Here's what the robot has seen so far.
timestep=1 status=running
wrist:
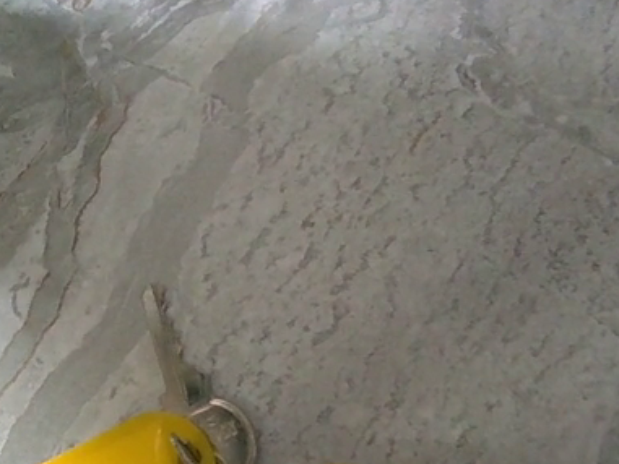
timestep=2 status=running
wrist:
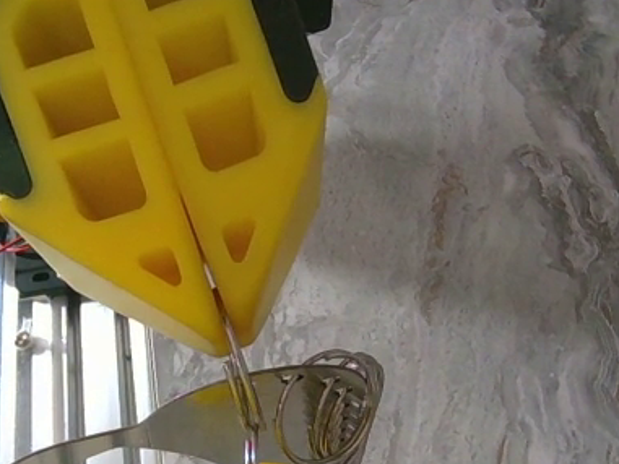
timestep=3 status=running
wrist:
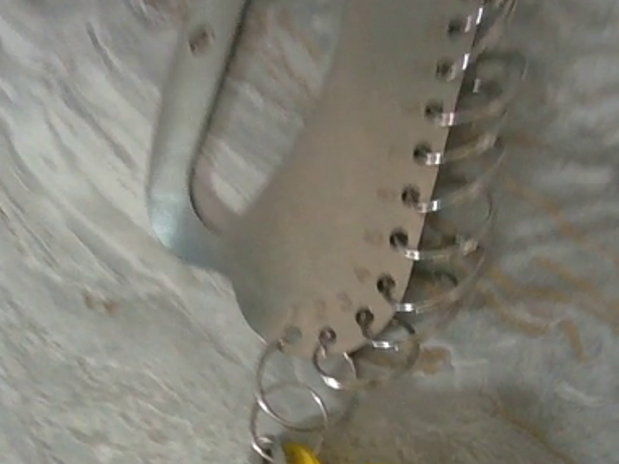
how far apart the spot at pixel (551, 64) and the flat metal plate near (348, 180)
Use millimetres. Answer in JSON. {"value_mm": 51}
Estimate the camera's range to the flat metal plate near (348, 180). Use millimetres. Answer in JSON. {"value_mm": 156}
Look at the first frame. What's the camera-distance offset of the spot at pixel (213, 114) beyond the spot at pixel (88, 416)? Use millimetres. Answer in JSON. {"value_mm": 32}
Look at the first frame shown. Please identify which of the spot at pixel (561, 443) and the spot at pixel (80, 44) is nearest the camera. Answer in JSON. {"value": "spot at pixel (561, 443)"}
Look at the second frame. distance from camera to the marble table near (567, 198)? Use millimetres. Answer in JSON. {"value_mm": 444}
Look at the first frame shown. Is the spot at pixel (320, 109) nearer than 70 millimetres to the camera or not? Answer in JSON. {"value": false}
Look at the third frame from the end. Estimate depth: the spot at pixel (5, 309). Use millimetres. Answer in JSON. {"value_mm": 123}
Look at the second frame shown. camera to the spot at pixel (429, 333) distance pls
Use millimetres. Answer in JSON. {"value_mm": 384}
